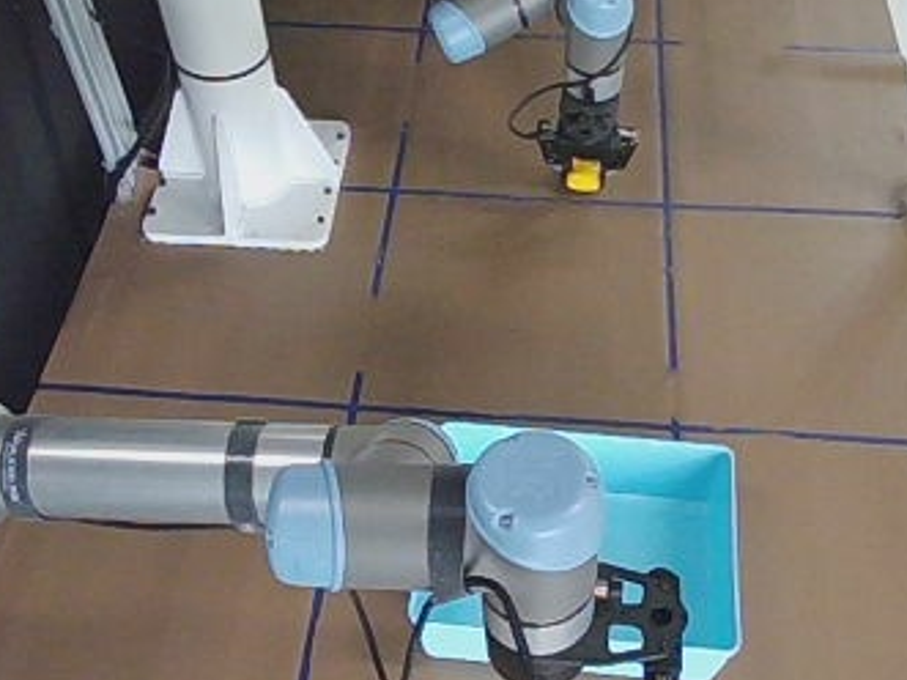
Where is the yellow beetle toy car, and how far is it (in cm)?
(585, 174), 145.8 cm
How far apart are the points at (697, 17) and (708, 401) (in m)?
0.833
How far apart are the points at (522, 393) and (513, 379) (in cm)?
2.2
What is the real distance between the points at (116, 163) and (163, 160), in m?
0.066
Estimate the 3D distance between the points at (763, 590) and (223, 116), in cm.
90.4
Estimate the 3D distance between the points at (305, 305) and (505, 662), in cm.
79.2
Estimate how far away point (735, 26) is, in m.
1.721
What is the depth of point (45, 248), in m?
1.468
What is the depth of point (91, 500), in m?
0.720
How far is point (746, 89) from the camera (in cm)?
162.6
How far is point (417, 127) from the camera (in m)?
1.569
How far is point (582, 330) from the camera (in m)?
1.327
